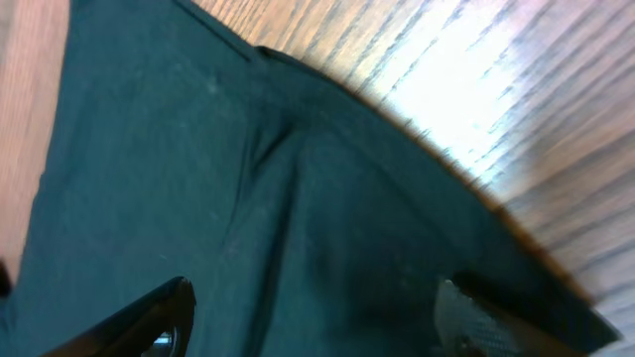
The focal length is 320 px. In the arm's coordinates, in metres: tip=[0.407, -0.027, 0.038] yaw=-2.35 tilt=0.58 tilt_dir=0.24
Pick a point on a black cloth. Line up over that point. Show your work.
Black cloth: pixel (230, 179)
Where the gripper would land: (365, 250)
Offset right in the image ≈ -0.078 m
Offset up in the image ≈ 0.022 m
Image right, in the arm's axes = (cos(yaw), sin(yaw)) = (cos(-2.35), sin(-2.35)) = (-0.703, -0.711)
Image up, in the arm's axes = (-sin(yaw), cos(yaw)) = (0.711, -0.703)
Move = offset right × image right + offset up × image up = -0.078 × (-0.703, -0.711) + 0.022 × (0.711, -0.703) = (0.070, 0.040) m
New position = tip + move = (0.407, -0.027) + (0.070, 0.040) = (0.477, 0.013) m
Length of the move = √(0.070² + 0.040²) = 0.081 m
Lined up to begin with (within 0.02 m)? 0.081 ≥ 0.02, so no
